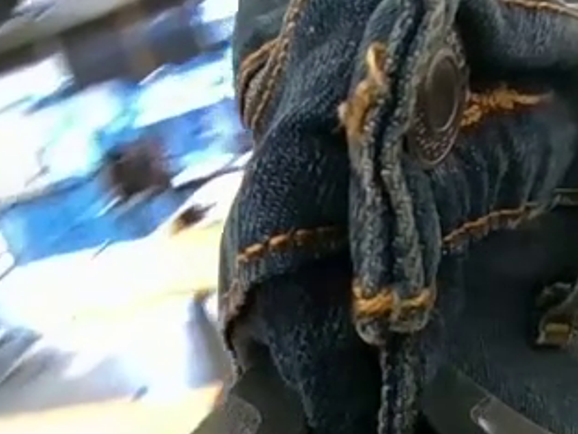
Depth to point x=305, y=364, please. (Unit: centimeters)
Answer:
7.4 cm.
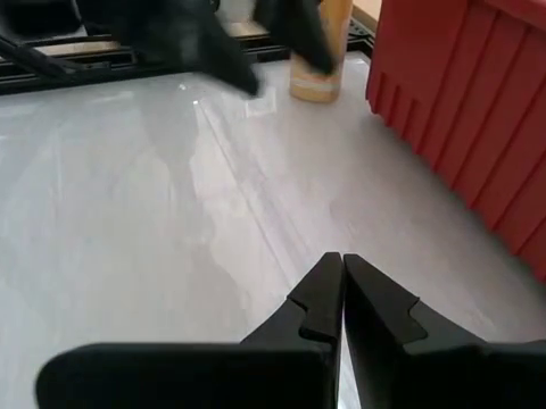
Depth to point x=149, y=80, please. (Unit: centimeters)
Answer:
53.5 cm.
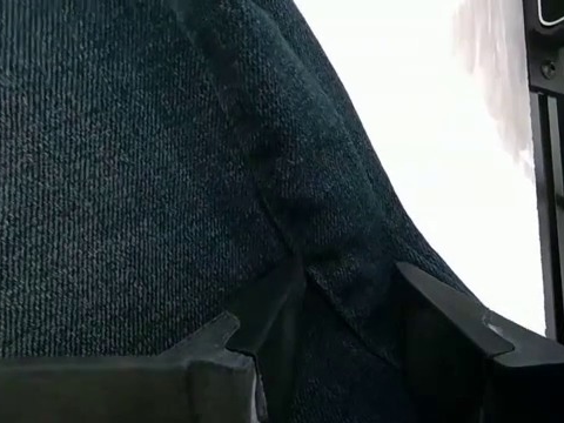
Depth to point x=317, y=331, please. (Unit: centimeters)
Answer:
10.2 cm.
